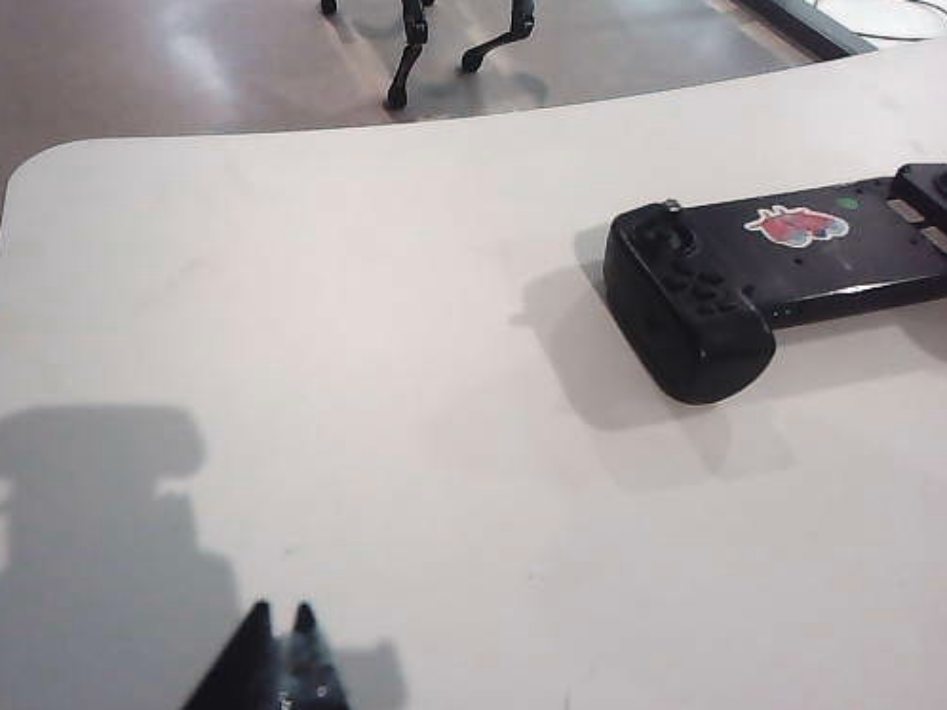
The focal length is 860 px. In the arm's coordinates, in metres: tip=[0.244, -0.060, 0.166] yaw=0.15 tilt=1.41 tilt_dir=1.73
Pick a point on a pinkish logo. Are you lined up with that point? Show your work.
Pinkish logo: at (795, 225)
Where the gripper would land if it went straight down: below the image
Offset right in the image ≈ 0.218 m
Offset up in the image ≈ 0.322 m
Image right, in the arm's axes = (cos(yaw), sin(yaw)) = (cos(0.15), sin(0.15)) = (0.989, 0.149)
Image up, in the arm's axes = (-sin(yaw), cos(yaw)) = (-0.149, 0.989)
Move = offset right × image right + offset up × image up = 0.218 × (0.989, 0.149) + 0.322 × (-0.149, 0.989) = (0.168, 0.351) m
New position = tip + move = (0.244, -0.060) + (0.168, 0.351) = (0.412, 0.291) m
Distance to move = √(0.168² + 0.351²) = 0.389 m
Lined up (within 0.02 m)? 0.389 ≥ 0.02, so no
